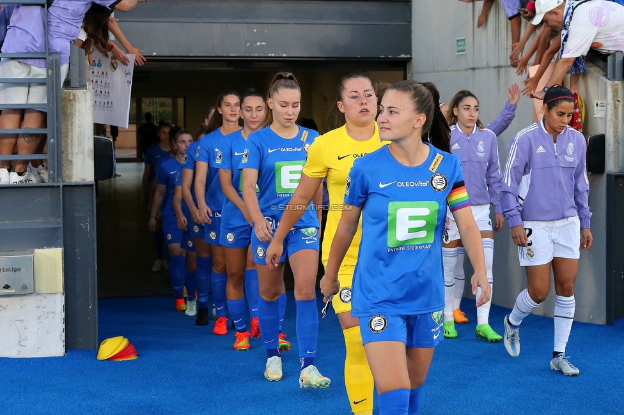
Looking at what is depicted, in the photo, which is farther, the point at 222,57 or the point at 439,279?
the point at 222,57

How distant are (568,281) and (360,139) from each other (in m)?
2.17

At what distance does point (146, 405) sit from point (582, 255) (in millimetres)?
4424

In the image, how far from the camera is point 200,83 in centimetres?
2716

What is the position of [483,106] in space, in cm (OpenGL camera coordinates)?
(196, 116, -847)

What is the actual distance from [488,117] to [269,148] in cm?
390

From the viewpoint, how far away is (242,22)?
9.08 metres

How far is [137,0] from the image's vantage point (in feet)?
20.4

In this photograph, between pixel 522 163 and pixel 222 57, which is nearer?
pixel 522 163

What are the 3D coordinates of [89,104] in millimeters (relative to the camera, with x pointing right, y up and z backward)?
(-1737, 805, -5781)

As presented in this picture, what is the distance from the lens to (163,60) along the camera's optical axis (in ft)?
30.1

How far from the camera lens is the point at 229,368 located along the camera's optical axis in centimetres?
573

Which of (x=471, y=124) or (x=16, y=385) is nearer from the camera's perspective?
(x=16, y=385)

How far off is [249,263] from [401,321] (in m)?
3.15

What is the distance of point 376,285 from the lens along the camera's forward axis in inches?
135

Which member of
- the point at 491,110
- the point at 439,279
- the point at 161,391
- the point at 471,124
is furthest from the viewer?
the point at 491,110

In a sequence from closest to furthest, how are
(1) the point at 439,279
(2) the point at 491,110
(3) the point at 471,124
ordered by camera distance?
(1) the point at 439,279, (3) the point at 471,124, (2) the point at 491,110

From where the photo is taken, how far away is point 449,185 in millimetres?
3449

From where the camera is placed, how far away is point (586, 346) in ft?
20.5

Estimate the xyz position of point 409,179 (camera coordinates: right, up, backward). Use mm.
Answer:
(447, 128, -3404)

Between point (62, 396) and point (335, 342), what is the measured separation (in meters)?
2.47

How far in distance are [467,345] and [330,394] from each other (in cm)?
186

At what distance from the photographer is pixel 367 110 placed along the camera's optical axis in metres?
4.39
